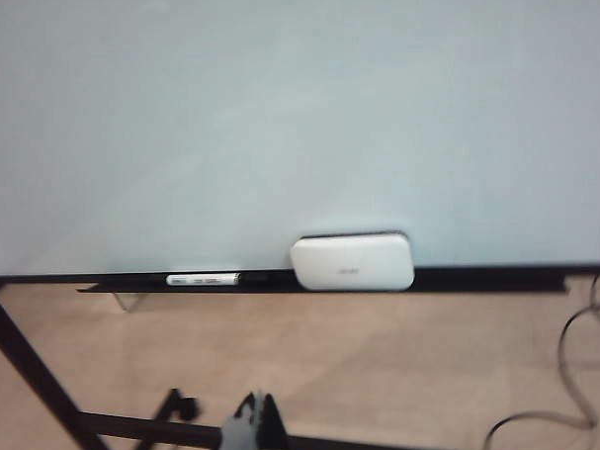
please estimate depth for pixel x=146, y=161 Roughly 520 millimeters.
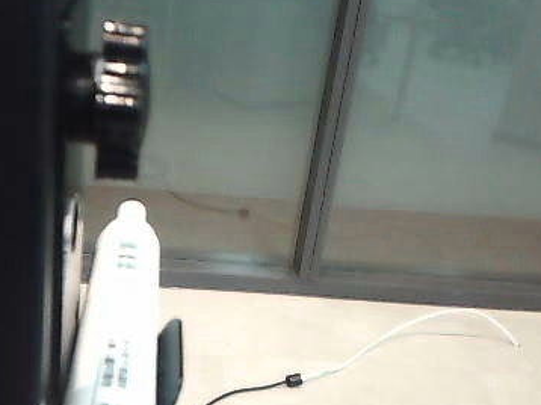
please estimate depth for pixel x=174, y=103 Roughly 1580 millimeters.
